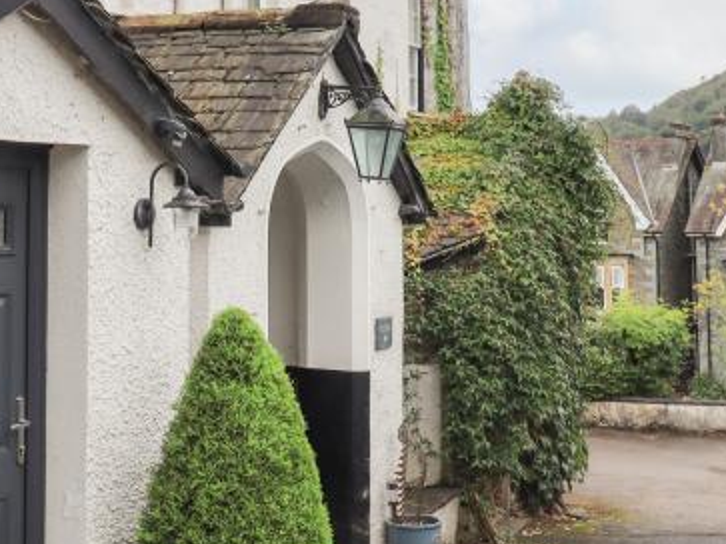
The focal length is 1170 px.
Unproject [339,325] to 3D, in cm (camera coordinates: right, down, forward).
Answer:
(-20, 44, 968)

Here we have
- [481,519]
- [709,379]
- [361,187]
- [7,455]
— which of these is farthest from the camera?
[709,379]

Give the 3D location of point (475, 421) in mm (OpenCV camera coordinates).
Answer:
(1126, 1512, 11970)

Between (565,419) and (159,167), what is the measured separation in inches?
326

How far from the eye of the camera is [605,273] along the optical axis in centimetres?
4065

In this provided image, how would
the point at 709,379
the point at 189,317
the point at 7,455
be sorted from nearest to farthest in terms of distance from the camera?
the point at 7,455, the point at 189,317, the point at 709,379

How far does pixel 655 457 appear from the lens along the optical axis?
71.8ft

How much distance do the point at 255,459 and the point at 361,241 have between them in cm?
438

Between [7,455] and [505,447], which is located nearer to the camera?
[7,455]

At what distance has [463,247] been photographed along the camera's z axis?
1232 cm

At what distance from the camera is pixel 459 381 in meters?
12.0

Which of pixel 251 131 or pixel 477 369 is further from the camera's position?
pixel 477 369

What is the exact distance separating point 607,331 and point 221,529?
88.0ft

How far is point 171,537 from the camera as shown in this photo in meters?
5.44

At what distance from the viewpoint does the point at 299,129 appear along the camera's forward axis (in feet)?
27.2

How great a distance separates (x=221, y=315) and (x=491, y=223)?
7214 millimetres

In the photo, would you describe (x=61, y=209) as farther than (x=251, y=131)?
No

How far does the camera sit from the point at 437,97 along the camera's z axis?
1880 cm

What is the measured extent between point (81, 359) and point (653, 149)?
4023 centimetres

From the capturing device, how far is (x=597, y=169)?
14344 mm

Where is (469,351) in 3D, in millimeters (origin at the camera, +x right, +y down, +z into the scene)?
(1070, 808, 12061)

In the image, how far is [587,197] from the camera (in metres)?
14.4

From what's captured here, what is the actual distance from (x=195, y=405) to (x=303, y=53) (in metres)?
3.30
